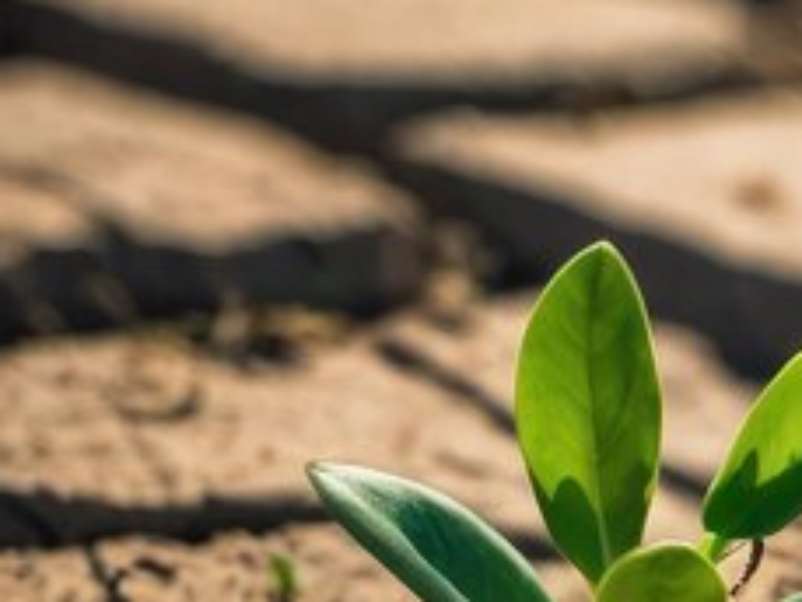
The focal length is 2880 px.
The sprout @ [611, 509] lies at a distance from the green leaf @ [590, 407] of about 1.4 centimetres.
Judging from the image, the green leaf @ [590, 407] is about 4.3 centimetres long.
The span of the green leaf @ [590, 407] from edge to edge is 1.9 centimetres.
